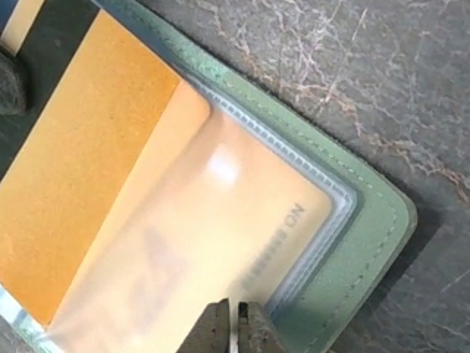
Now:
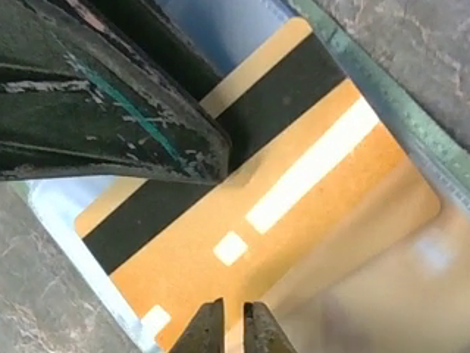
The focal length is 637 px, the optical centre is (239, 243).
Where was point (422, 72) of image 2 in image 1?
[188, 22]
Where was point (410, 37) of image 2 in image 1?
out of view
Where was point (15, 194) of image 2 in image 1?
out of view
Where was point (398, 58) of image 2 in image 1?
[166, 14]
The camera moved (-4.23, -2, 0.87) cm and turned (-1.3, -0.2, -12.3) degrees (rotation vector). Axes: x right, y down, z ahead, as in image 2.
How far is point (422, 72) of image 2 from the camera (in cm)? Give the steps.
Match in image 1: (188, 22)
Lens distortion: small
With the camera's turn undone = (188, 22) rotated by (1.3, 0.2, 12.3) degrees = (240, 0)
Disparity in x = 240 - 422 = -182 px
Pixels from centre = 240 - 239 = 1 px
Depth = (focal length * move right - pixels from centre * move ahead) / disparity = (637 * (-4.23) - 1 * 0.87) / (-182) = (-2694.51 - 0.87) / (-182) = -2695.38 / (-182) = 14.8 cm
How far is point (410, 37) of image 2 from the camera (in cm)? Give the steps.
Match in image 1: out of view, so can't triangulate
Depth by eye ~ 14.8 cm
